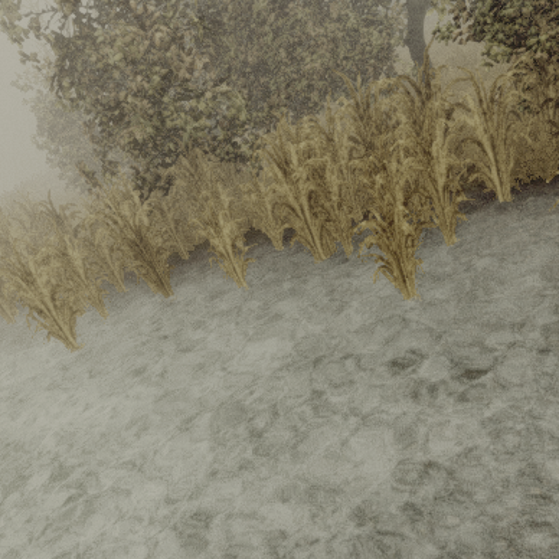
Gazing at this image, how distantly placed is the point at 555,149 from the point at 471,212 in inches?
46.7

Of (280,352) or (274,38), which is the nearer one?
(280,352)

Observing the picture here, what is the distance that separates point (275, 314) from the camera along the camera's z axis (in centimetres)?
577

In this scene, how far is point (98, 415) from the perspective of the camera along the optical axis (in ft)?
17.2

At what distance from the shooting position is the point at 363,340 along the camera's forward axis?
4.71 m

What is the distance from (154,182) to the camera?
877 centimetres

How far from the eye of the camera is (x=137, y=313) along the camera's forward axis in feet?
24.2

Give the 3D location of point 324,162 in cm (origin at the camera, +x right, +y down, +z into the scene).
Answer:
(52, -142, 565)

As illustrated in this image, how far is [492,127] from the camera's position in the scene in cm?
570

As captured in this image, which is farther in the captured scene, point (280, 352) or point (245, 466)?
point (280, 352)

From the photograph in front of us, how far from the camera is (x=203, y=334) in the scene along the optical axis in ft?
19.6

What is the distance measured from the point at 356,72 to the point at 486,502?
972cm

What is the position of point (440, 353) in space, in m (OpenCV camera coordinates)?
(1.38, 0.65, 4.18)

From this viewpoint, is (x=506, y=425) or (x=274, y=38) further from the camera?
(x=274, y=38)

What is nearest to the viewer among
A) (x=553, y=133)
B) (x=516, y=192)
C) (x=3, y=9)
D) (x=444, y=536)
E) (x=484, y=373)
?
(x=444, y=536)

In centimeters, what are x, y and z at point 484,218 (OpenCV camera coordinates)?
(249, -75, 593)

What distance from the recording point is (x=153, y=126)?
26.9ft

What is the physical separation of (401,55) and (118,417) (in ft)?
63.0

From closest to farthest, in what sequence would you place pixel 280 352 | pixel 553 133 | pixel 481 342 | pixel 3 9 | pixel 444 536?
pixel 444 536 → pixel 481 342 → pixel 280 352 → pixel 553 133 → pixel 3 9

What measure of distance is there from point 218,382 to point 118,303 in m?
3.89

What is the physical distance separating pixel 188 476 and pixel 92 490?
3.37ft

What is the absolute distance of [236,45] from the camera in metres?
9.51

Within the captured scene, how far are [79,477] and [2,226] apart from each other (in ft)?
23.3
